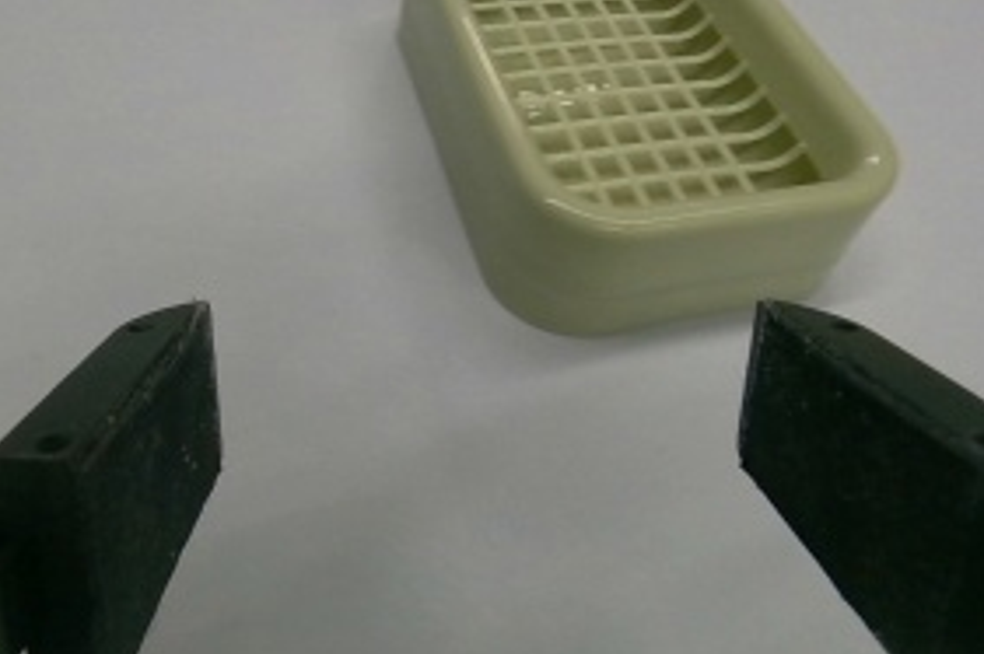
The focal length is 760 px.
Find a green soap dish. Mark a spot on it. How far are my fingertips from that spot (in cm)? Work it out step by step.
Where the fingertips would meet: at (467, 355), depth ~ 11.4 cm
Green soap dish: at (667, 155), depth ~ 17.9 cm
Forward = object depth - fingertip depth = 17.9 - 11.4 = 6.5 cm
Right of the fingertips ~ 5.3 cm
Down from the fingertips ~ -4.3 cm
Straight-line distance = sqrt(forward**2 + right**2 + down**2) = sqrt(6.5**2 + 5.3**2 + (-4.3)**2) = 9.4 cm
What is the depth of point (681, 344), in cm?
16.6
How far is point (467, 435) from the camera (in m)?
0.151
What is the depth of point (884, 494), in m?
0.075
